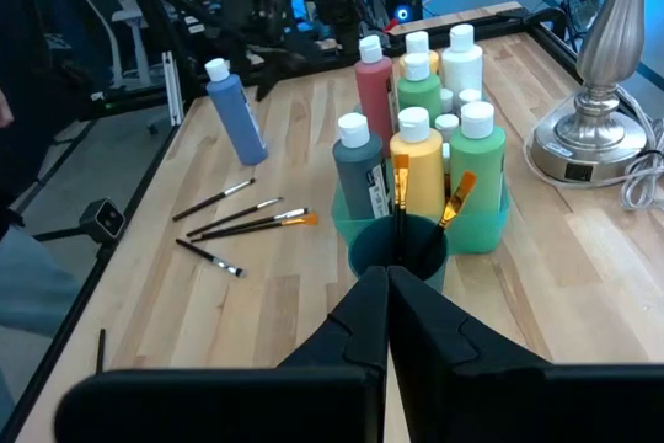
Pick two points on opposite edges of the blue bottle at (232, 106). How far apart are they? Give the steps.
Real size ~ 16.3 cm
Edge pixels: (212, 61), (258, 161)
Size in the image = sqrt((258 - 212)**2 + (161 - 61)**2) = 110 px
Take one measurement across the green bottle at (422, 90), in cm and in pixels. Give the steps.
Real size ~ 4.8 cm
Edge pixels: (397, 90), (439, 90)
Size in the image = 439 - 397 = 42 px
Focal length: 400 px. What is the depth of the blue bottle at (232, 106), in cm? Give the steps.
Distance from the camera = focal length * real size / size in the image = 400 * 16.3 / 110 = 59.3 cm
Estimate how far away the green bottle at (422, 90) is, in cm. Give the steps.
Distance from the camera = focal length * real size / size in the image = 400 * 4.8 / 42 = 45.7 cm
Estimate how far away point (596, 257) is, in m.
0.406
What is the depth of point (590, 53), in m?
0.425
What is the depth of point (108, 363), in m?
0.424
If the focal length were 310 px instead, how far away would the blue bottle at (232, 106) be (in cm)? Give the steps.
Distance from the camera = focal length * real size / size in the image = 310 * 16.3 / 110 = 45.9 cm
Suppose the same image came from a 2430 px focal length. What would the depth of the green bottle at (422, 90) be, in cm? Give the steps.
Distance from the camera = focal length * real size / size in the image = 2430 * 4.8 / 42 = 277.7 cm
